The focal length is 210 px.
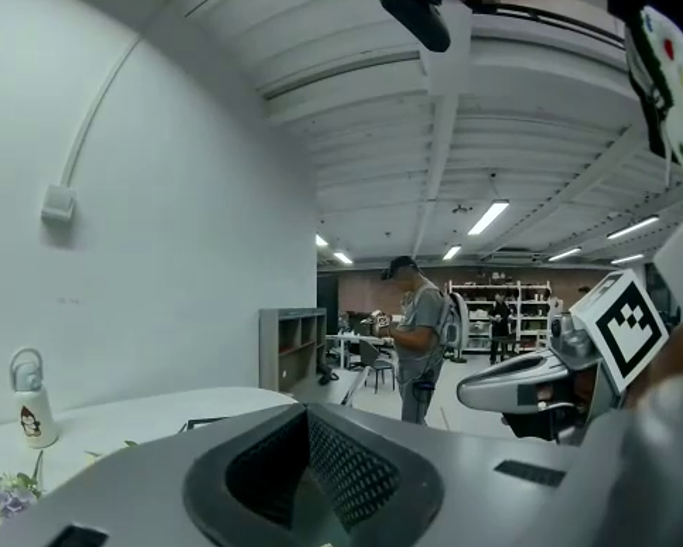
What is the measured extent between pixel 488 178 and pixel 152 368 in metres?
3.492

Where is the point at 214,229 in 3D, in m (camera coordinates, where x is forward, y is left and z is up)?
(0.844, 0.560, 0.211)

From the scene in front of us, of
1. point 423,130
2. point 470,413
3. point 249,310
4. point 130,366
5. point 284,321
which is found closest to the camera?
point 130,366

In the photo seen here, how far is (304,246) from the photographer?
5.944ft

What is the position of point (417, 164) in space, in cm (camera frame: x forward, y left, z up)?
(225.9, -86.2, 120.7)

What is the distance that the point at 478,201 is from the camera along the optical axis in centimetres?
290.4

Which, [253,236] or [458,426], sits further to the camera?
[458,426]

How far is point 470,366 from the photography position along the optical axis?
12.901 feet

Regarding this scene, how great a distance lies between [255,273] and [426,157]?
210.2 cm

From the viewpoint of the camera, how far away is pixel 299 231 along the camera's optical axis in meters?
1.709

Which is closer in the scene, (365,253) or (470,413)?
(470,413)

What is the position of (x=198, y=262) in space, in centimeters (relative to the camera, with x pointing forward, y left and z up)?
(75.1, 57.8, 6.0)

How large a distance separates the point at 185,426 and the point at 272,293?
3.184ft

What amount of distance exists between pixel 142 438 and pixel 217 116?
1.327 metres

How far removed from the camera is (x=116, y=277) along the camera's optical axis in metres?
0.425

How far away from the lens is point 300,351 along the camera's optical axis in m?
1.551

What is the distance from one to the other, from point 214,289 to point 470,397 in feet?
3.105

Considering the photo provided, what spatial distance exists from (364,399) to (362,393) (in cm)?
20.2

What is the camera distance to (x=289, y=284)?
1499 mm

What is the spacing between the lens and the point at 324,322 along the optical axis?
185.7cm

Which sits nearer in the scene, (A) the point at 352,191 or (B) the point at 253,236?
(B) the point at 253,236

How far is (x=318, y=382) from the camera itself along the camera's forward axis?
60.33 inches

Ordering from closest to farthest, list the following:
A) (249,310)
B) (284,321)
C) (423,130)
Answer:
(249,310) < (284,321) < (423,130)
